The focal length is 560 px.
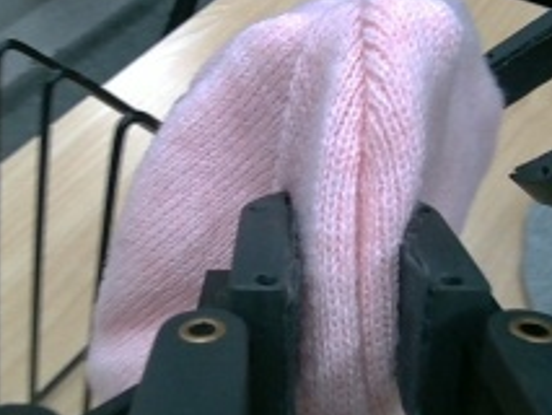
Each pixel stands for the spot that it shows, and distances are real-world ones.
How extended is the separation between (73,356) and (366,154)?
0.259m

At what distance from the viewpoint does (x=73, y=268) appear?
1.096 ft

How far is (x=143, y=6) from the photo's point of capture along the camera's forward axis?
1.516 m

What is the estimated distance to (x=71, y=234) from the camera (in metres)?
0.349

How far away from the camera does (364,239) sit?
8.9 centimetres

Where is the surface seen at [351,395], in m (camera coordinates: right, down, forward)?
(0.012, 0.029, 0.087)

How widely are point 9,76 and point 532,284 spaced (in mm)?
1367

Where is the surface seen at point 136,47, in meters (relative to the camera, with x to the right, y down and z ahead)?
(-0.350, -0.399, 1.410)

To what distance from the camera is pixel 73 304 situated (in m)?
0.320

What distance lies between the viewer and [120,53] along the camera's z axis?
139.8 centimetres

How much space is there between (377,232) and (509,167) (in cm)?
30.5

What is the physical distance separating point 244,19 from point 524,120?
0.779 ft

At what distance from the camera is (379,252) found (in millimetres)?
89

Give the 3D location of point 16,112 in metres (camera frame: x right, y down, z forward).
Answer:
(-0.591, -0.216, 1.283)

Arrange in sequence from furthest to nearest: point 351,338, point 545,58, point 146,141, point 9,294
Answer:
point 146,141, point 9,294, point 545,58, point 351,338

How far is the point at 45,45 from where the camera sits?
4.685 feet

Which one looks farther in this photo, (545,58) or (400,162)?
(545,58)

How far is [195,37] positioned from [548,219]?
11.82 inches

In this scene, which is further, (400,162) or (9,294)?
(9,294)

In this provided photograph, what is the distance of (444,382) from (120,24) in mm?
1542

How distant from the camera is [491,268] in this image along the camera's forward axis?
31.8 cm

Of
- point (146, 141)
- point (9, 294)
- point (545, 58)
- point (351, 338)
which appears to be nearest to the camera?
point (351, 338)
